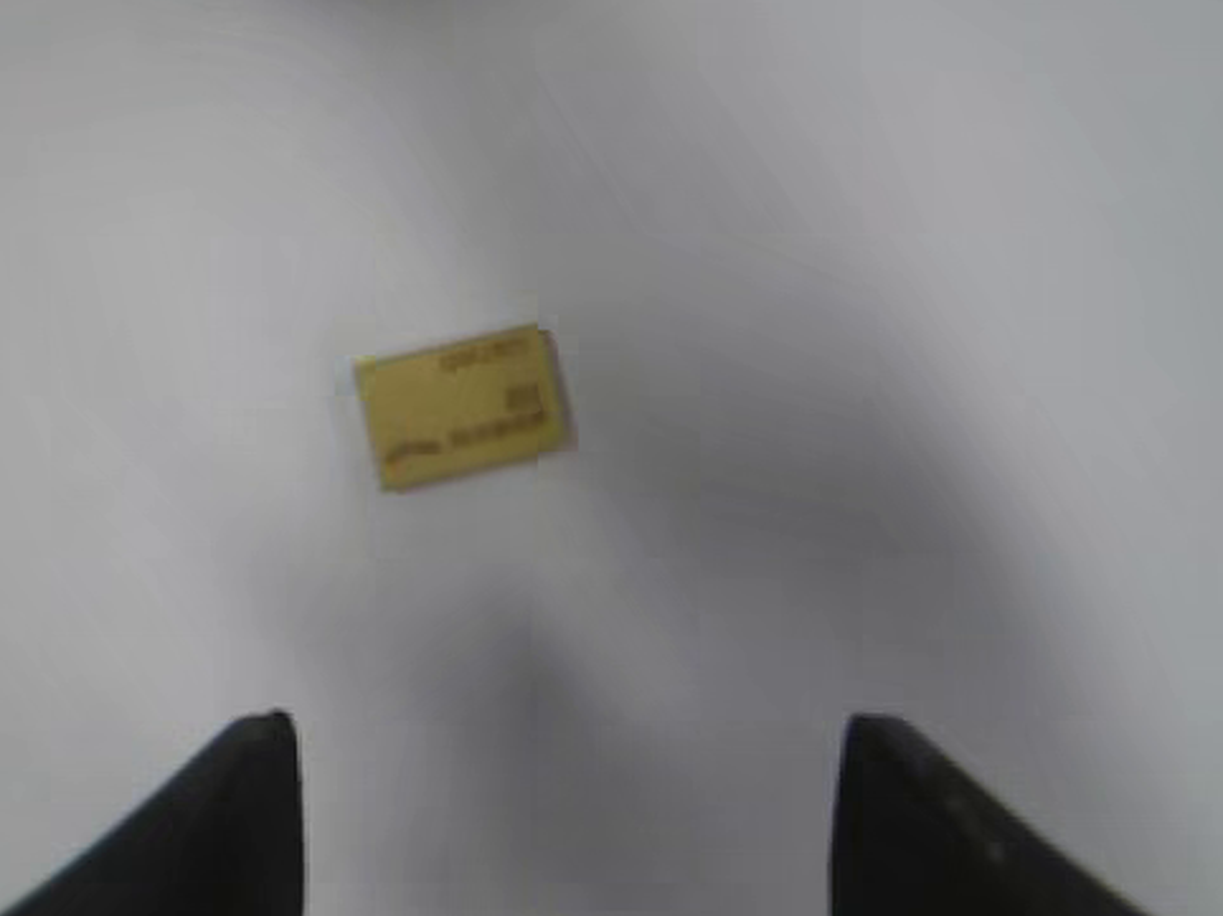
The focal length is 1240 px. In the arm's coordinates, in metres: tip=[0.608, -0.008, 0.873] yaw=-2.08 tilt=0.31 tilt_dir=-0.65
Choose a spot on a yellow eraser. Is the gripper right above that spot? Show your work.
Yellow eraser: pixel (473, 404)
Where the gripper would land: (528, 635)
Gap right in the picture ≈ -0.010 m
Gap up in the picture ≈ 0.041 m
Picture right, in the arm's axes = (cos(yaw), sin(yaw)) = (cos(-2.08), sin(-2.08)) = (-0.487, -0.873)
Picture up, in the arm's axes = (-sin(yaw), cos(yaw)) = (0.873, -0.487)
Move = gap right × picture right + gap up × picture up = -0.010 × (-0.487, -0.873) + 0.041 × (0.873, -0.487) = (0.041, -0.011) m
Target = tip + move = (0.608, -0.008) + (0.041, -0.011) = (0.649, -0.019) m
Length of the move = √(0.041² + (-0.011)²) = 0.042 m
Lined up (within 0.02 m)? 0.042 ≥ 0.02, so no
